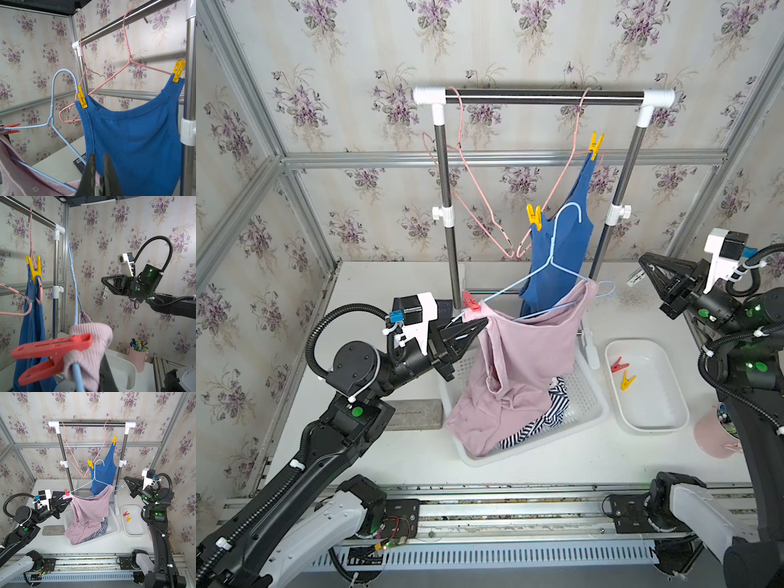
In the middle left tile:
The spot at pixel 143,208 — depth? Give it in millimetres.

Estimated at 666 millimetres.

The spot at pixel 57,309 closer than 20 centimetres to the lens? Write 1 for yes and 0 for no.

0

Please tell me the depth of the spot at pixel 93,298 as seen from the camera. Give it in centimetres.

About 86.2 centimetres from the camera.

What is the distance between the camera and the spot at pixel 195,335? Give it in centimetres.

64.3 centimetres from the camera.

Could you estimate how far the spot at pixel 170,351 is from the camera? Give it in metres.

I'd estimate 0.701 metres.

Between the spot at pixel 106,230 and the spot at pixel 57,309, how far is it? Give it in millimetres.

It's about 602 millimetres.

